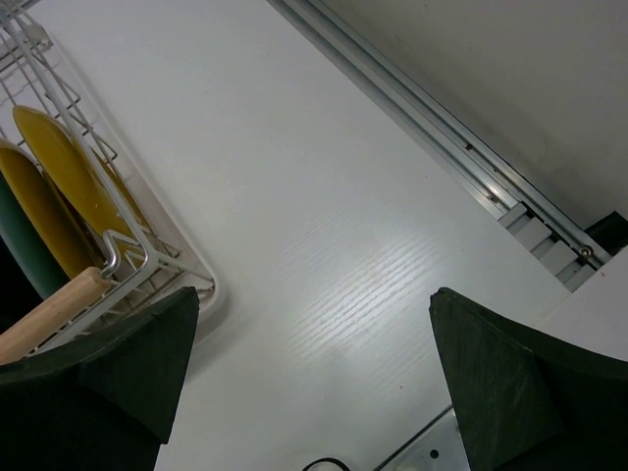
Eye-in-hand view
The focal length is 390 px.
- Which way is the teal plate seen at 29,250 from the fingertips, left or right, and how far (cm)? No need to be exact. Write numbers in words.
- Eighteen centimetres left
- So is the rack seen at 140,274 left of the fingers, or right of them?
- Left
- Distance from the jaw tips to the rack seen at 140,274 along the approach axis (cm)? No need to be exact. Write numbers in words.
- Four centimetres
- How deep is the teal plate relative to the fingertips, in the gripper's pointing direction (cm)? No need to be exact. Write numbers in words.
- Seven centimetres
